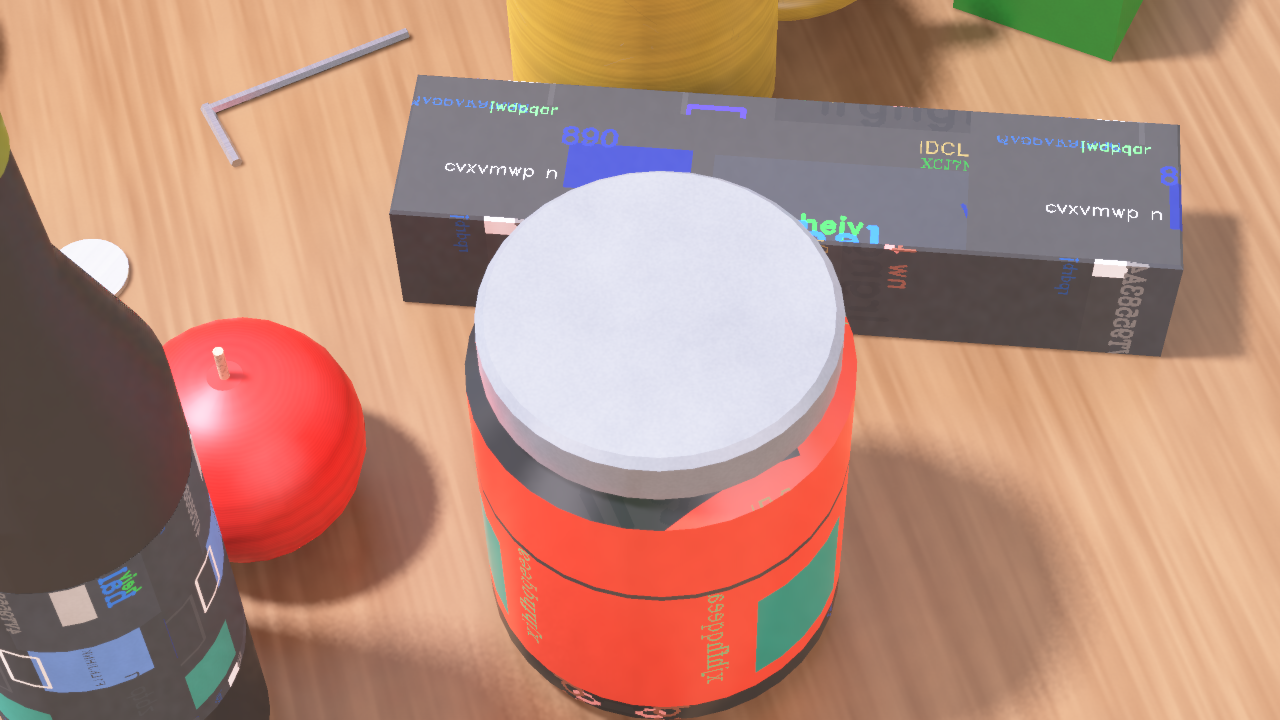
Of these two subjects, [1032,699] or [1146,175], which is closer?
[1032,699]

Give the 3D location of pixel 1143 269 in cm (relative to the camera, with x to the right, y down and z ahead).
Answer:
(12.7, -2.3, 63.4)

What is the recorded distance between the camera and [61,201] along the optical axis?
0.70 metres

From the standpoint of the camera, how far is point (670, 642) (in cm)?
56.8

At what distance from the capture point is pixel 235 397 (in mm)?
595

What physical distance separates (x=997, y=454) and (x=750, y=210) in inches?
5.17

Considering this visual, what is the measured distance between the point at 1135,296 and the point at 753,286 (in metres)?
0.15

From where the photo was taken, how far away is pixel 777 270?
54.2 centimetres

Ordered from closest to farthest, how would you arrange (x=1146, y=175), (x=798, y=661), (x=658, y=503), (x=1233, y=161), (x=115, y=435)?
1. (x=115, y=435)
2. (x=658, y=503)
3. (x=798, y=661)
4. (x=1146, y=175)
5. (x=1233, y=161)

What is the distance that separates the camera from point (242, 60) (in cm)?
73.1

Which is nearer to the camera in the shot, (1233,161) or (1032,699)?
(1032,699)

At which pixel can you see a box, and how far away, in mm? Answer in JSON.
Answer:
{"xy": [854, 178], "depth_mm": 650}

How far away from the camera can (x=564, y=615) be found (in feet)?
1.87

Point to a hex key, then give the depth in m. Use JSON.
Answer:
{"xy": [284, 82], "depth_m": 0.723}

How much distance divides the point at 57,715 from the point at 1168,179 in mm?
309

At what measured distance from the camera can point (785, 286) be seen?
1.768 ft

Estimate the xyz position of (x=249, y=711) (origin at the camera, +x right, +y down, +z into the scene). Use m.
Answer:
(-0.091, 0.082, 0.586)

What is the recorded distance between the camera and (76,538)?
485 millimetres

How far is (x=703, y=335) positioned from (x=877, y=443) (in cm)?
13.1
